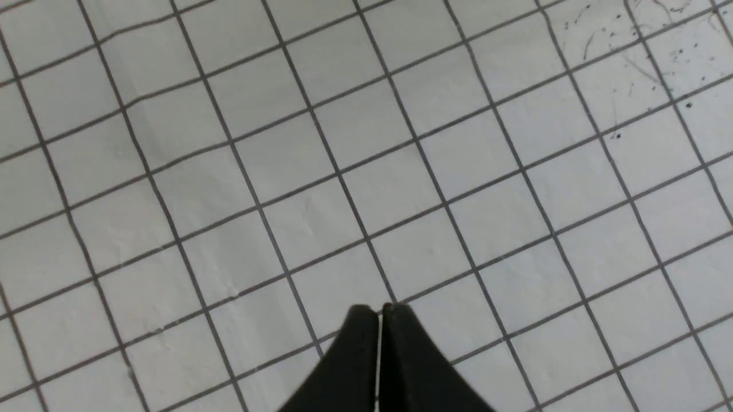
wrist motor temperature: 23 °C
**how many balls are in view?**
none

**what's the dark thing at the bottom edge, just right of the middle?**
the gripper

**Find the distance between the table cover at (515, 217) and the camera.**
28.8 centimetres

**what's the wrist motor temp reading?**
23 °C

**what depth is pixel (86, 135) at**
28.7 centimetres

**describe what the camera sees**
A white surface with a grid of dark lines, slightly creased, with some dark scuff marks at the top right and a dark gripper at the bottom.

